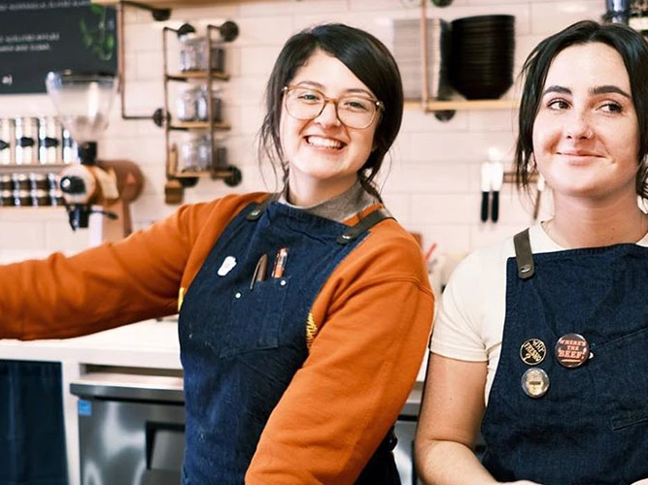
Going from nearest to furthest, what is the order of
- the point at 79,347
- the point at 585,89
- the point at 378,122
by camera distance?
the point at 585,89, the point at 378,122, the point at 79,347

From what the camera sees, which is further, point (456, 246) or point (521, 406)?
point (456, 246)

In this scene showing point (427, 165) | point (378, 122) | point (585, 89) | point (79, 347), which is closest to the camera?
point (585, 89)

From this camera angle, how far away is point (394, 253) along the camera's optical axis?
1.61 meters

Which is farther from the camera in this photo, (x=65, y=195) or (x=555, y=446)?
(x=65, y=195)

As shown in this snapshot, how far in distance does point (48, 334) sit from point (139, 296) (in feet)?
0.58

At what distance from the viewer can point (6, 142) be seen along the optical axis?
4097 millimetres

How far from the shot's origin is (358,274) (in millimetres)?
1601

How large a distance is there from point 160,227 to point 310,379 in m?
0.51

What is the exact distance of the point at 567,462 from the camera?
145 cm

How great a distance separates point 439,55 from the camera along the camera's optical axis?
133 inches

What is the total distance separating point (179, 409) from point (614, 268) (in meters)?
1.69

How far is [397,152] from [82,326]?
6.30 feet

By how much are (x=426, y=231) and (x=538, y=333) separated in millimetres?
2148

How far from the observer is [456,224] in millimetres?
3602

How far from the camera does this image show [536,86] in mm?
1520

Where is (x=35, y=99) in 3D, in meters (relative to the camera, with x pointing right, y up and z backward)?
(-1.12, 0.56, -4.14)

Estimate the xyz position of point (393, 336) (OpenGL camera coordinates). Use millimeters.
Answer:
(103, -139, -1544)

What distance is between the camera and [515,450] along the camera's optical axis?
1.50 metres

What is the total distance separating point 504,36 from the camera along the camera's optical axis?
334 centimetres

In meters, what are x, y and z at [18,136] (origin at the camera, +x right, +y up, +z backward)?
(-1.16, 0.41, -4.07)

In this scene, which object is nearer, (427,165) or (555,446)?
(555,446)

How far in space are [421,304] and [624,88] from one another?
0.44 meters
